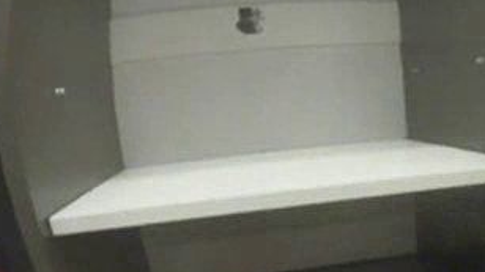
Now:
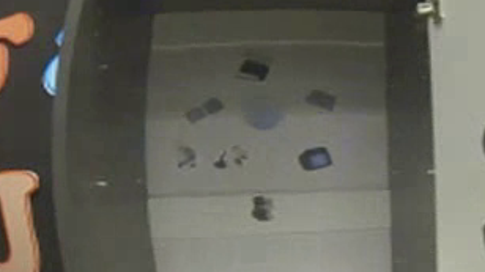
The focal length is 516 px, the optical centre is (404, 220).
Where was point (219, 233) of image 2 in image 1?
[195, 50]
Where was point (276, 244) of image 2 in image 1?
[264, 60]
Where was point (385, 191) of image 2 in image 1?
[392, 3]
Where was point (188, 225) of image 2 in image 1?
[157, 44]
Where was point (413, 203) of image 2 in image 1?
[433, 2]
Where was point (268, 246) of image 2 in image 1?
[254, 62]
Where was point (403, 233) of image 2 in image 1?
[419, 43]
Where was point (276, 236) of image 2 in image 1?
[264, 51]
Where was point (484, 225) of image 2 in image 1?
out of view
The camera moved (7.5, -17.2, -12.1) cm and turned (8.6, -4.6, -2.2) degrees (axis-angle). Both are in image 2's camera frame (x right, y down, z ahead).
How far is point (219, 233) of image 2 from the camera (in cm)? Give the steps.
In image 1: (195, 50)
Lens distortion: too large to triangulate
Depth ≈ 72.8 cm
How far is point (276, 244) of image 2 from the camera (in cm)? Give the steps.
In image 1: (264, 60)
Lens distortion: too large to triangulate
Depth ≈ 75.3 cm
